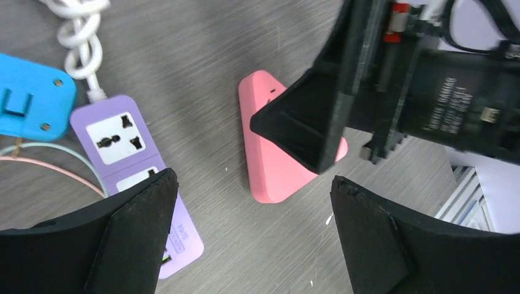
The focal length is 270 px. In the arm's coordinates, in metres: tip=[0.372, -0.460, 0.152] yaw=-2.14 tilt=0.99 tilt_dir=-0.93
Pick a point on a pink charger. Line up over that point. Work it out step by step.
Pink charger: pixel (278, 176)
Going straight down, the gripper lands at: (192, 168)
Error right in the image ≈ 0.074 m
Error up in the image ≈ -0.007 m
Image right, in the arm's axes = (cos(yaw), sin(yaw)) = (cos(-2.14), sin(-2.14)) = (-0.539, -0.842)
Image up, in the arm's axes = (-sin(yaw), cos(yaw)) = (0.842, -0.539)
Move = error right · image right + error up · image up = 0.074 · (-0.539, -0.842) + (-0.007) · (0.842, -0.539) = (-0.046, -0.059) m
Target = tip + move = (0.372, -0.460) + (-0.046, -0.059) = (0.326, -0.519) m
Length of the move = √((-0.046)² + (-0.059)²) = 0.075 m
Lined up before the move (within 0.02 m)? 0.075 ≥ 0.02, so no
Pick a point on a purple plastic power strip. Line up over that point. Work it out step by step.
Purple plastic power strip: pixel (184, 246)
Going straight down, the gripper lands at: (192, 168)
Error right in the image ≈ -0.014 m
Error up in the image ≈ -0.069 m
Image right, in the arm's axes = (cos(yaw), sin(yaw)) = (cos(-2.14), sin(-2.14)) = (-0.539, -0.842)
Image up, in the arm's axes = (-sin(yaw), cos(yaw)) = (0.842, -0.539)
Move = error right · image right + error up · image up = -0.014 · (-0.539, -0.842) + (-0.069) · (0.842, -0.539) = (-0.051, 0.049) m
Target = tip + move = (0.372, -0.460) + (-0.051, 0.049) = (0.321, -0.411) m
Length of the move = √((-0.051)² + 0.049²) = 0.071 m
Lined up before the move (within 0.02 m)? 0.071 ≥ 0.02, so no
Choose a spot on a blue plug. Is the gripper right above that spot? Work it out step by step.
Blue plug: pixel (37, 86)
Going straight down, the gripper lands at: (192, 168)
Error right in the image ≈ -0.123 m
Error up in the image ≈ 0.066 m
Image right, in the arm's axes = (cos(yaw), sin(yaw)) = (cos(-2.14), sin(-2.14)) = (-0.539, -0.842)
Image up, in the arm's axes = (-sin(yaw), cos(yaw)) = (0.842, -0.539)
Move = error right · image right + error up · image up = -0.123 · (-0.539, -0.842) + 0.066 · (0.842, -0.539) = (0.122, 0.068) m
Target = tip + move = (0.372, -0.460) + (0.122, 0.068) = (0.494, -0.392) m
Length of the move = √(0.122² + 0.068²) = 0.140 m
Lined up (within 0.02 m)? 0.140 ≥ 0.02, so no
